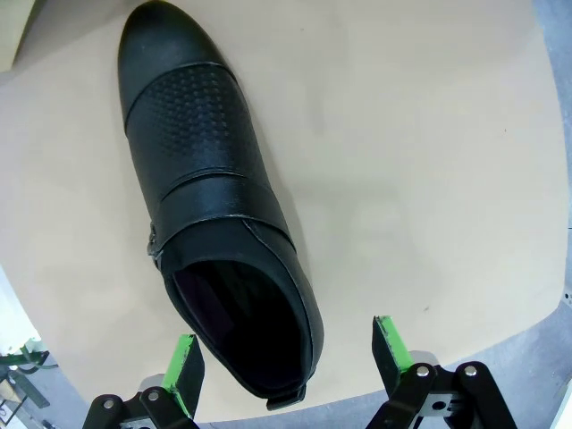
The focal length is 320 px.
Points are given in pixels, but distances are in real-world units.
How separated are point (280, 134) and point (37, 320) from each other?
332 mm

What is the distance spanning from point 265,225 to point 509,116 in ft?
0.728

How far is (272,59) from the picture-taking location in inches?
8.22

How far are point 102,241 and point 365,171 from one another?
8.84 inches

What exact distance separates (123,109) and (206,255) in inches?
4.90

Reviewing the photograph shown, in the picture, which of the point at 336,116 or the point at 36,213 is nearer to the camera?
the point at 336,116

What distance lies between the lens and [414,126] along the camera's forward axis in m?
0.220

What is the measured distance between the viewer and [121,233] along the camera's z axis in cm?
24.8

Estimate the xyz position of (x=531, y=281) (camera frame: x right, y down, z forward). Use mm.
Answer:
(248, 61, 259)

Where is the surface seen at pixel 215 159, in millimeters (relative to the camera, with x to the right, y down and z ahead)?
(-35, -30, 157)

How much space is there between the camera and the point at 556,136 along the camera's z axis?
0.710 feet

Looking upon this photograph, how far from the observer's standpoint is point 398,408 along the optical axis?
7.7 centimetres

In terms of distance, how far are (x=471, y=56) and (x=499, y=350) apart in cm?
165.1

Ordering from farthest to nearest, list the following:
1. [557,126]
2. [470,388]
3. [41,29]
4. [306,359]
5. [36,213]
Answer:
[36,213] > [557,126] > [41,29] > [306,359] > [470,388]

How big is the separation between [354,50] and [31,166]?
0.958 feet

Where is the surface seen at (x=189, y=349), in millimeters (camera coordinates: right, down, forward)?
(-39, 52, 121)

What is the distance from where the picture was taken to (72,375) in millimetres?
302

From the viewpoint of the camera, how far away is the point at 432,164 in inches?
8.99

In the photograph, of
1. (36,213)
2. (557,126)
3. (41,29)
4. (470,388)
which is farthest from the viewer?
(36,213)

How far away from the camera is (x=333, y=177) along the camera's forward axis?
9.17 inches

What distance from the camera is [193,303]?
16.5cm

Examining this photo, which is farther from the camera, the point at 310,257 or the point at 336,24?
the point at 310,257
